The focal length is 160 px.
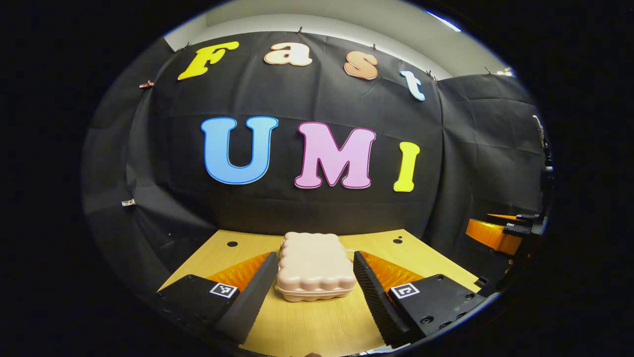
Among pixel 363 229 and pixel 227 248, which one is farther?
pixel 363 229

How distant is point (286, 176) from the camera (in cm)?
67.6

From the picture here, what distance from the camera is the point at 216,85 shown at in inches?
20.53

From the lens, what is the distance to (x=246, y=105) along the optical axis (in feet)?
1.91

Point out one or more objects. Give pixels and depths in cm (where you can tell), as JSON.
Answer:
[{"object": "tabletop", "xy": [317, 322]}, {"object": "closed pink suitcase", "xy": [314, 264], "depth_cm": 43.5}]

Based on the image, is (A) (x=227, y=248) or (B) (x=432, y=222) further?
(B) (x=432, y=222)

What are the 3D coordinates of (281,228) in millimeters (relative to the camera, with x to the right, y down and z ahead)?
(-181, 287, 761)

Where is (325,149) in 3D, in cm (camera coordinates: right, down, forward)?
(3.8, -14.7, 69.1)

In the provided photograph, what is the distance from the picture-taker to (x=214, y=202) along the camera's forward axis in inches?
25.13

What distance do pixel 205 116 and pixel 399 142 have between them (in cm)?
99.2

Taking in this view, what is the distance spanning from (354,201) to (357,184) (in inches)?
4.09

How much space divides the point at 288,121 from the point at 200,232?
0.80 m

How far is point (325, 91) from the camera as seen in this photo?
25.81 inches

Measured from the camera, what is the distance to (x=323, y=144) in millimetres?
687

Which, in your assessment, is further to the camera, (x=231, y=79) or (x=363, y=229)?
(x=363, y=229)

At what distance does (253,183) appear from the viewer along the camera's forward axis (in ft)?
2.13

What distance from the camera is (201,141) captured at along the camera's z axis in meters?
0.56

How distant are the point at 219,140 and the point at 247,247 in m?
0.56
